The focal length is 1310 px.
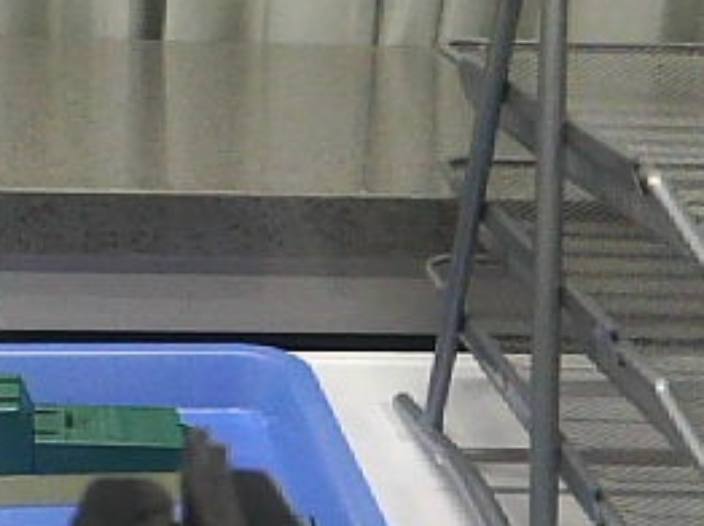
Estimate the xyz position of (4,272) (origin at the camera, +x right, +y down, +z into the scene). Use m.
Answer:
(-0.198, 0.005, 0.737)

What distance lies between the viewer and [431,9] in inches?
53.46

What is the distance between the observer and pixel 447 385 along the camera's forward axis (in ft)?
2.138

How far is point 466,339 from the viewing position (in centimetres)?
63.6

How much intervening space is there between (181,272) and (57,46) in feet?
1.840

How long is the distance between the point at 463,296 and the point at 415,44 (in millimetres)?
767

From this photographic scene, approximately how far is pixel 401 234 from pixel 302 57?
51.8 cm

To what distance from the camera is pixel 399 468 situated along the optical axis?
644 millimetres

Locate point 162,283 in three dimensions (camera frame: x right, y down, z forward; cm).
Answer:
(-10.9, 1.2, 75.5)

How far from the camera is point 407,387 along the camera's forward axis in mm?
737

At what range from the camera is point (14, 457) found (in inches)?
22.01

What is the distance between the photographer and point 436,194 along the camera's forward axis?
769 mm

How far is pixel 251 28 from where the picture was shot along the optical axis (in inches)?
52.90

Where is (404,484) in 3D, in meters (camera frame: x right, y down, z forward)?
(0.024, 0.104, 0.630)

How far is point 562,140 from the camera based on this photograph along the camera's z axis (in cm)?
48.5
